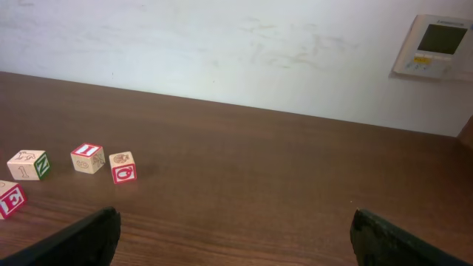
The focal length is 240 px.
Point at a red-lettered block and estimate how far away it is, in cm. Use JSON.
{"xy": [12, 194], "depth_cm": 27.0}
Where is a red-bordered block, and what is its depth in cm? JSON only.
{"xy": [123, 172], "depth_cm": 33.1}
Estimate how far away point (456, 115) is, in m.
0.60
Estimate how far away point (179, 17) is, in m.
0.54
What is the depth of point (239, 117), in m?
0.57
